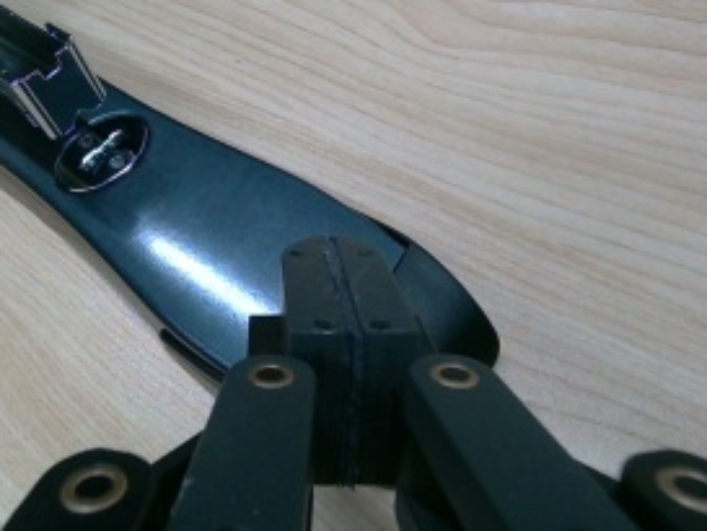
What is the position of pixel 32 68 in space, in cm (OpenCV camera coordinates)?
(-7.3, -4.5, 11.9)

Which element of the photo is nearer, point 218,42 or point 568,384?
point 568,384

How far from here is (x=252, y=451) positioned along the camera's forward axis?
0.182 ft

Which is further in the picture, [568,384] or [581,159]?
[581,159]

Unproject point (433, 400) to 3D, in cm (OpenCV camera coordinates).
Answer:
(0.9, 1.5, 6.5)

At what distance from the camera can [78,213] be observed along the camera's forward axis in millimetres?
138

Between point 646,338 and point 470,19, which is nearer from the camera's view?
point 646,338

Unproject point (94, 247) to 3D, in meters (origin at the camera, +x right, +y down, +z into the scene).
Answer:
(-0.065, -0.004, 0.135)

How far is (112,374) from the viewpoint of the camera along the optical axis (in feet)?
0.42

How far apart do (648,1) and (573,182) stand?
0.236ft

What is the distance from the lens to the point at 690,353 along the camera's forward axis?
122 millimetres

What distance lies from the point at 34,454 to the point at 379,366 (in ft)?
0.30

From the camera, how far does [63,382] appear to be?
12.8 centimetres

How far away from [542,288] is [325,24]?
0.367 ft

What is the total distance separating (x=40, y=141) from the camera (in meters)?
0.14

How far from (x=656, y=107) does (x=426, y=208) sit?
0.215ft

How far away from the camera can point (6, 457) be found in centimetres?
12.0

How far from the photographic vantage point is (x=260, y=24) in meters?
0.19

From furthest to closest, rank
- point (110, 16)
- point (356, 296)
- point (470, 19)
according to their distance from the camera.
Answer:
point (110, 16)
point (470, 19)
point (356, 296)

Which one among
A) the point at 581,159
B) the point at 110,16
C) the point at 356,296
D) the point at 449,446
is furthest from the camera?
the point at 110,16

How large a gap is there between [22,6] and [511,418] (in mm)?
243

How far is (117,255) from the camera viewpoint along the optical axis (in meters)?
0.13

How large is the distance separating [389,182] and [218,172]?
0.04 metres
